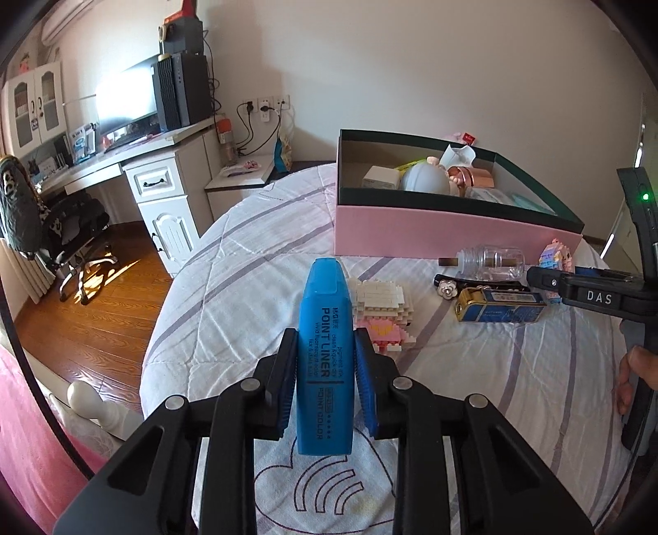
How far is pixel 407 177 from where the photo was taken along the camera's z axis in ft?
0.61

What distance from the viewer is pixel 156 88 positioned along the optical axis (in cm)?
71.1

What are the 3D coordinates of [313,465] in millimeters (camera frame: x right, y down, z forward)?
(-4, 89, 91)

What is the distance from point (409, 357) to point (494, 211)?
13.7 cm

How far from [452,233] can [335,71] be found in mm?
1267

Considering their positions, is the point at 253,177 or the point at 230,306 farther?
the point at 253,177

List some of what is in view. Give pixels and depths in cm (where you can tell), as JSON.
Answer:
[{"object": "black clip", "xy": [447, 285], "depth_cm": 17.0}, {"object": "wooden floor", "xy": [103, 312]}, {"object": "blue highlighter", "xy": [324, 370], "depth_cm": 10.0}, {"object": "pink box", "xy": [410, 231], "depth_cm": 18.7}]

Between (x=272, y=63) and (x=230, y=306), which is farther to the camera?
(x=272, y=63)

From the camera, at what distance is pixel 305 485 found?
83 millimetres

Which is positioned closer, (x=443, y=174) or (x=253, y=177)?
(x=443, y=174)

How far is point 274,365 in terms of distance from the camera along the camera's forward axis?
0.297 feet

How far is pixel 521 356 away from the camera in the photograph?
0.13 m

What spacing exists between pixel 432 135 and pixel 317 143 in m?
0.66

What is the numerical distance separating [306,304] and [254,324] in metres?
0.05

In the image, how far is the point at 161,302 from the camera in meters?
1.09

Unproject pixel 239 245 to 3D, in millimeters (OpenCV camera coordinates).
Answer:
(-73, -22, 214)

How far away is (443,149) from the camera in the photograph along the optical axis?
0.34 meters

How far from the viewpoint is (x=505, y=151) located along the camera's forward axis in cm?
118.6
